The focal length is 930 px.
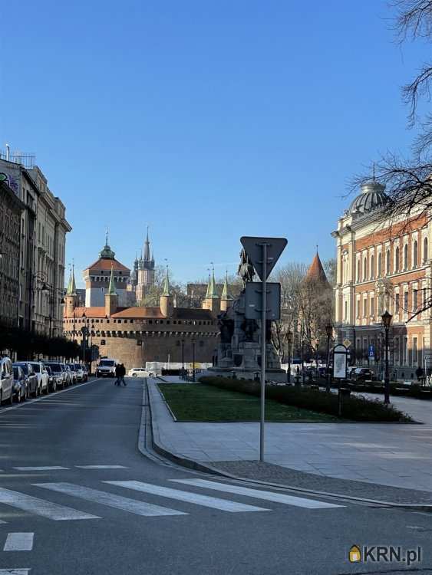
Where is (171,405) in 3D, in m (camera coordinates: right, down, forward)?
(-1.58, 4.22, 33.25)

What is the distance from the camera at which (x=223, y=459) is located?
1579 cm

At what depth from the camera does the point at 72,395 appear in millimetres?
45344

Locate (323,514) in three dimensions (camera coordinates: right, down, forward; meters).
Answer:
(1.16, 2.45, 10.07)

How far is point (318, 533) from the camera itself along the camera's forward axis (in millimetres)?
8867

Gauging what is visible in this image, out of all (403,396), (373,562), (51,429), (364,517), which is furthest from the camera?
(403,396)

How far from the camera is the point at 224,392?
47.5 meters

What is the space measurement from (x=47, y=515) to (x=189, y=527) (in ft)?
5.38

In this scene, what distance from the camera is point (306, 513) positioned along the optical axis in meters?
10.2

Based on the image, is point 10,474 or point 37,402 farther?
point 37,402

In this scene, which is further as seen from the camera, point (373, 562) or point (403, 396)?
point (403, 396)

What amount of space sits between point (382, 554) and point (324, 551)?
19.5 inches

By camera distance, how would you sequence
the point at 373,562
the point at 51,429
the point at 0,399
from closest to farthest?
the point at 373,562 < the point at 51,429 < the point at 0,399

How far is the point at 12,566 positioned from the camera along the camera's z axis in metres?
7.37

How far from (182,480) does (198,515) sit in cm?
345

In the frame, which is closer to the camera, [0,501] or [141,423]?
[0,501]

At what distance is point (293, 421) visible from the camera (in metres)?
25.1

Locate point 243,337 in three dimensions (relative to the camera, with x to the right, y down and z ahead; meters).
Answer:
(1.93, 3.51, 65.31)

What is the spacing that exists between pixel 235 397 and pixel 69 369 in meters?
27.3

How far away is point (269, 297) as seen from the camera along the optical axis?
15516mm

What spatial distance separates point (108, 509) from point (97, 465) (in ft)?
16.0

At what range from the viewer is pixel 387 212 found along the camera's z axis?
20.9 meters

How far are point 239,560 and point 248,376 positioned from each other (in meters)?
55.8
